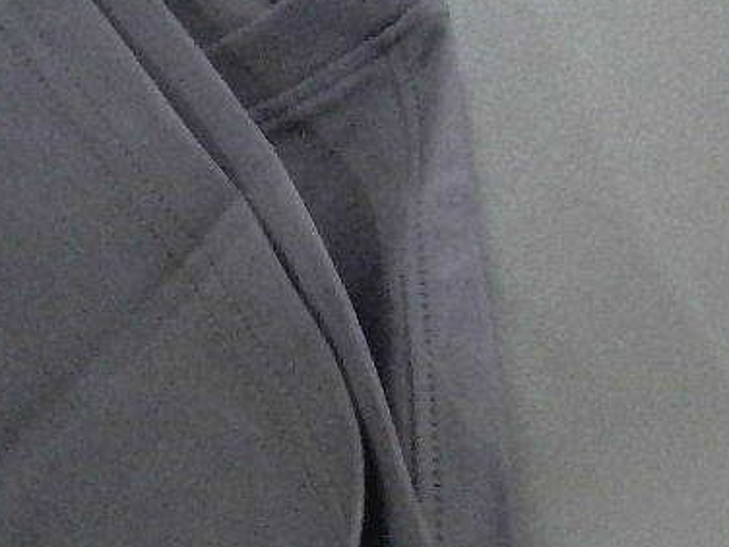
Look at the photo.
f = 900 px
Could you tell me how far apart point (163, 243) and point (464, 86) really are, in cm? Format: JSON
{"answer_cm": 7.7}

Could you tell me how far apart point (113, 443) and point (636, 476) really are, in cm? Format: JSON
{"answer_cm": 11.6}

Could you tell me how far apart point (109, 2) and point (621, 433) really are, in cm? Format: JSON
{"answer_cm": 15.0}

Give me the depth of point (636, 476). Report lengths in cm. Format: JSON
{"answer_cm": 19.0}

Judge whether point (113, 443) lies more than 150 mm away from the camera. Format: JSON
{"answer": true}

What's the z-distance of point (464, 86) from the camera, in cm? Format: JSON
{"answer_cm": 20.1}

